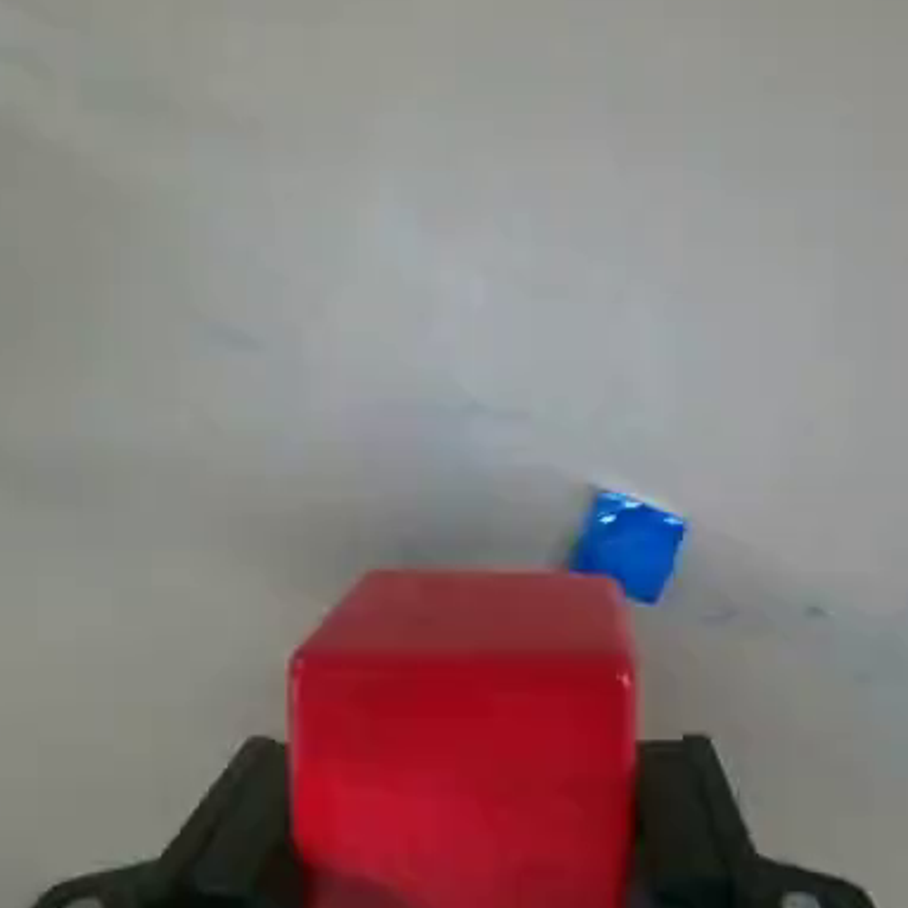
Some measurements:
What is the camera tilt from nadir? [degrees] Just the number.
4
